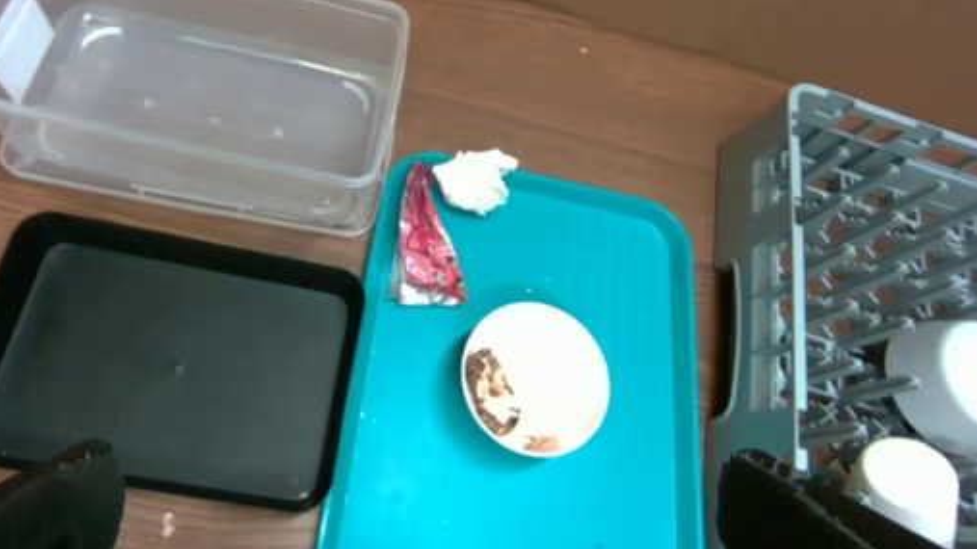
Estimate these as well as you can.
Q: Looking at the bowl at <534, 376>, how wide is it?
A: About 4.8in.
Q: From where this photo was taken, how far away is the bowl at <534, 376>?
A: 20.3in, roughly.
